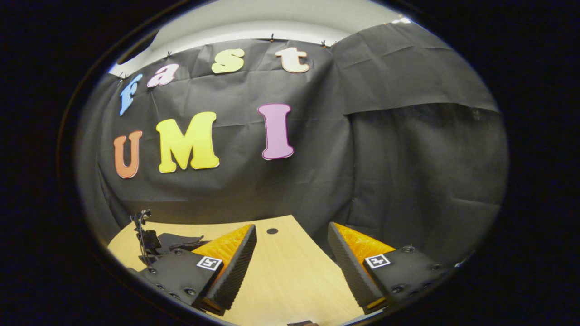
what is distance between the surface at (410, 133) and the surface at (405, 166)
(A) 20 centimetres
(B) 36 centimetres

(A)

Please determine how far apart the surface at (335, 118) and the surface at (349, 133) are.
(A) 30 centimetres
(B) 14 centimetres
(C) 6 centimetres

(B)

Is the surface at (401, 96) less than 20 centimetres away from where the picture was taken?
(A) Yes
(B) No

(B)

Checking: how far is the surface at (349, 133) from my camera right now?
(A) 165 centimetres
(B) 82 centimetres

(B)

